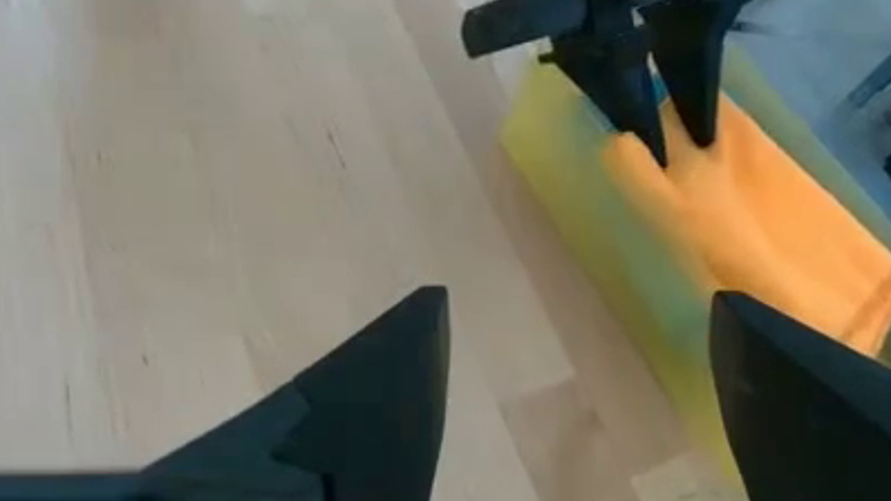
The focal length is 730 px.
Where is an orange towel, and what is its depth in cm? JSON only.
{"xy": [762, 231], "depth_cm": 35.6}
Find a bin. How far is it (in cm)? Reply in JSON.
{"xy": [583, 220], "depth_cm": 38.2}
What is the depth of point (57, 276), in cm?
25.5
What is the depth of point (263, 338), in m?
0.277
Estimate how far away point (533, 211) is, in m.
0.397
